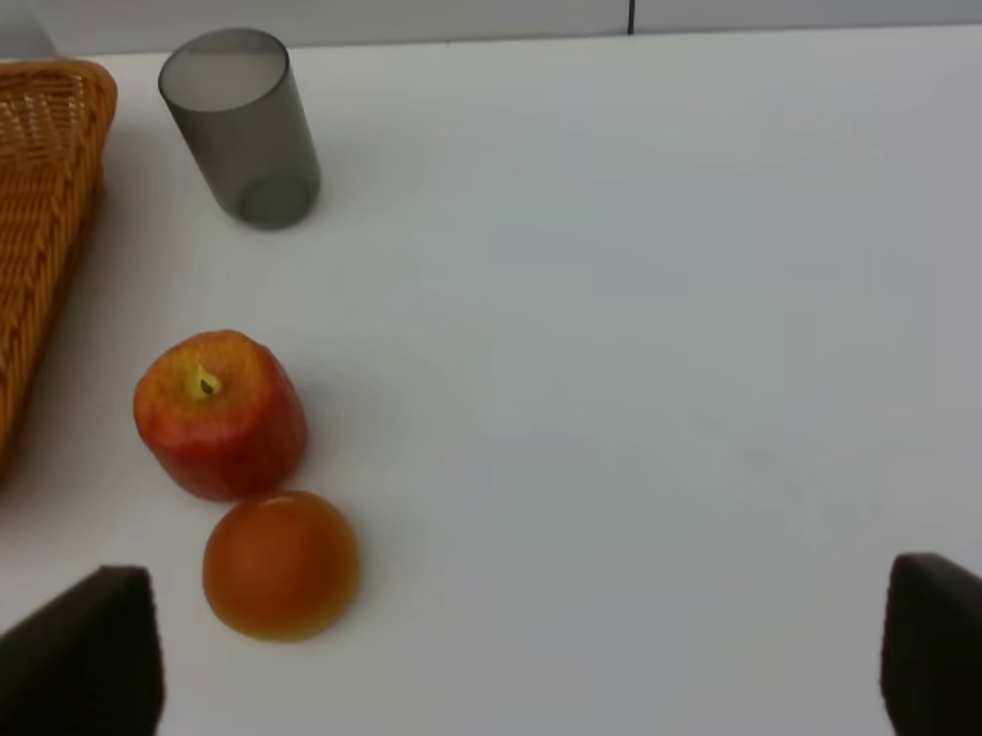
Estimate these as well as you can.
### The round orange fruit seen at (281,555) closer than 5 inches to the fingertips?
no

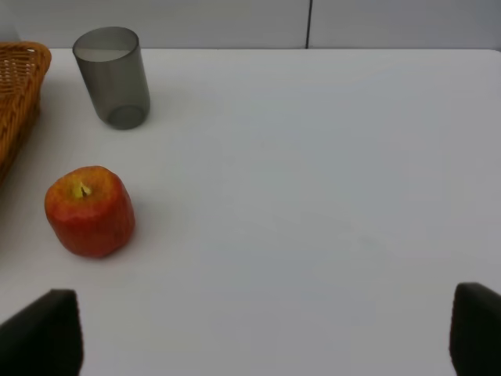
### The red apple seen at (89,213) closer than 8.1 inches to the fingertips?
no

